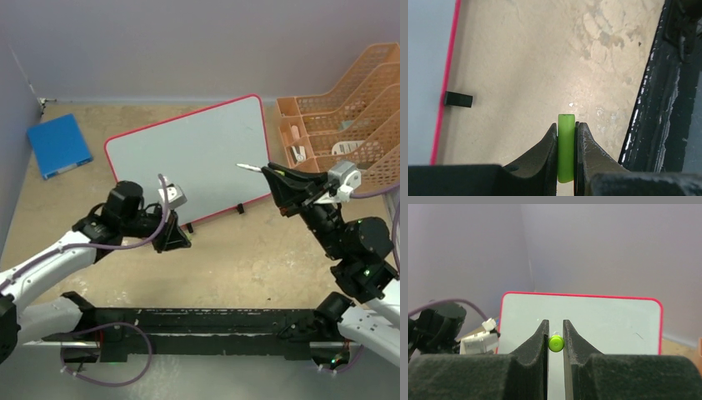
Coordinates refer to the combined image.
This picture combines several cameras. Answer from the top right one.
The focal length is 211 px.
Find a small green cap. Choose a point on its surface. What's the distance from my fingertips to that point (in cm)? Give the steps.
Where the fingertips would meet: pixel (571, 128), depth ≈ 14.8 cm
Small green cap: pixel (566, 146), depth ≈ 12.6 cm
Ahead = object depth − fingertip depth = 12.6 − 14.8 = -2.2 cm
Right of the fingertips ≈ -0.2 cm
Down from the fingertips ≈ 0.8 cm
Distance = √(ahead² + right² + down²) = √((-2.2)² + (-0.2)² + 0.8²) = 2.3 cm
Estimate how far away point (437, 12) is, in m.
0.202
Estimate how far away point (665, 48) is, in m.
0.383
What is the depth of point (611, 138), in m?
0.304
